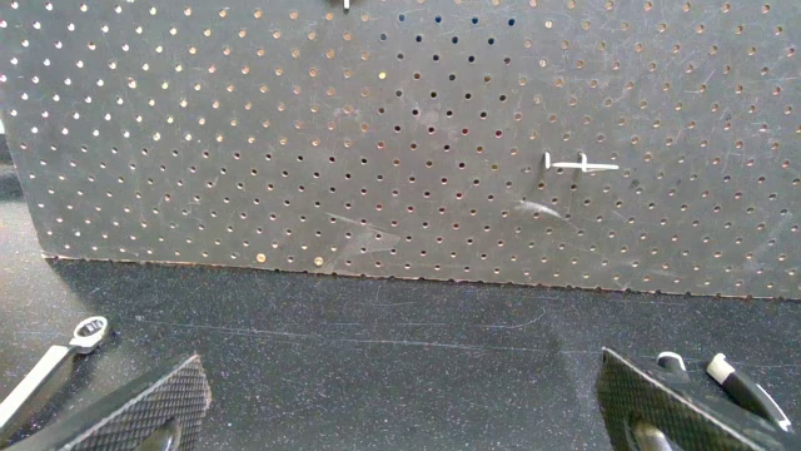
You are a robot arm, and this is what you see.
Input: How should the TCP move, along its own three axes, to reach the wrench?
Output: Head 0.227 metres to the left, 0.127 metres down and 0.088 metres forward.
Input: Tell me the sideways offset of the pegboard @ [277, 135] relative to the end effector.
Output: 0.108 metres to the left, more or less.
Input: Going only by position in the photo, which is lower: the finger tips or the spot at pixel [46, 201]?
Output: In the photo, the finger tips appear lower than the spot at pixel [46, 201].
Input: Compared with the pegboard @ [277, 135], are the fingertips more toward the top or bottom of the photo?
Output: The fingertips are closer to the bottom edge than the pegboard @ [277, 135].
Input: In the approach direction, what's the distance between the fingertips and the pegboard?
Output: Approximately 0.245 metres.
